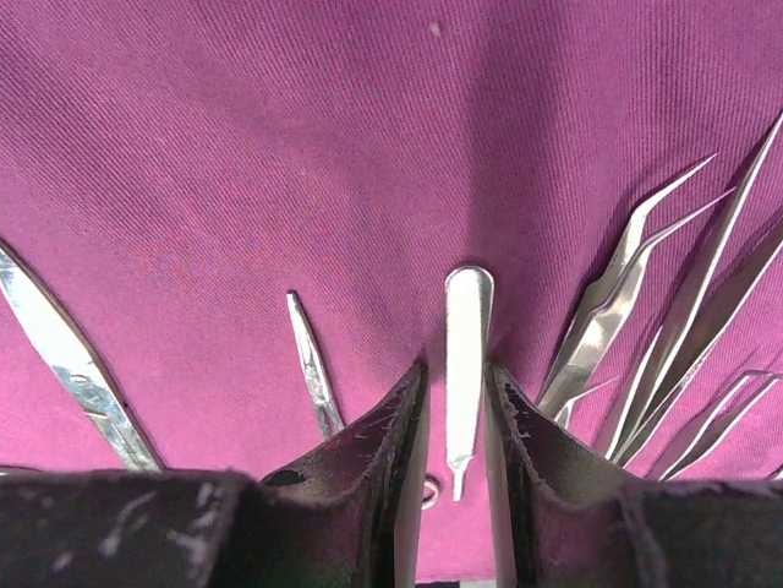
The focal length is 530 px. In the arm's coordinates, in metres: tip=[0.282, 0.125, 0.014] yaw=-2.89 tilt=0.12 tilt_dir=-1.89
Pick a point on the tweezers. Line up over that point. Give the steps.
Tweezers: at (327, 413)
Where the gripper would land: (456, 370)
Gap right in the image ~ -0.039 m
Gap up in the image ~ -0.017 m
Image right, in the arm's axes = (cos(yaw), sin(yaw)) = (cos(-2.89), sin(-2.89)) = (-0.969, -0.249)
Image up, in the arm's axes = (-sin(yaw), cos(yaw)) = (0.249, -0.969)
Move = gap right * image right + gap up * image up = -0.039 * (-0.969, -0.249) + (-0.017) * (0.249, -0.969) = (0.034, 0.026) m
Goal = tip + move = (0.282, 0.125) + (0.034, 0.026) = (0.316, 0.151) m
Distance to move = sqrt(0.034**2 + 0.026**2) = 0.043 m
Lined up already (within 0.02 m)? 0.043 >= 0.02, so no
